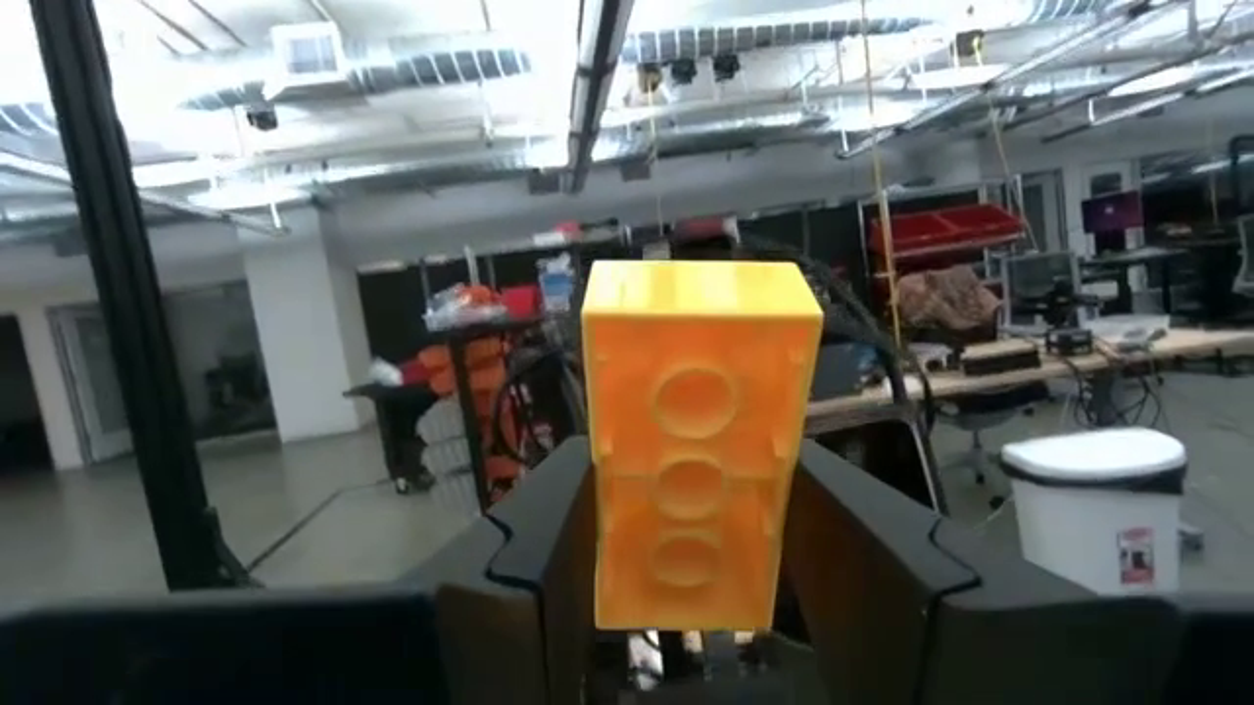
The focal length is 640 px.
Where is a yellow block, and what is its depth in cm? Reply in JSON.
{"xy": [702, 329], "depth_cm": 8.6}
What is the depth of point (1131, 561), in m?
1.776
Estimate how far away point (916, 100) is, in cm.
496.6
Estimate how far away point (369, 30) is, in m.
3.435
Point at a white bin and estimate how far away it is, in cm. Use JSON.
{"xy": [1094, 478], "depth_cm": 172.9}
